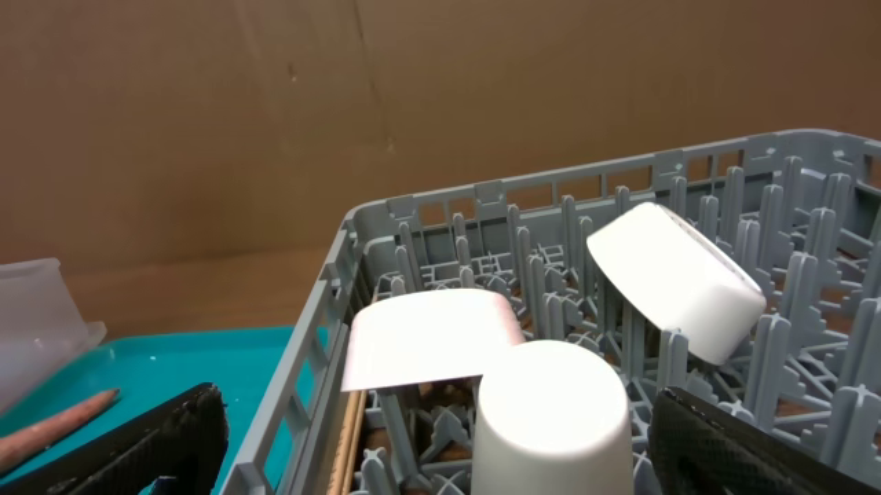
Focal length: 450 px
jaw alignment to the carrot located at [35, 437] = 328 millimeters left, 221 millimeters down
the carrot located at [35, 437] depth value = 360 millimeters
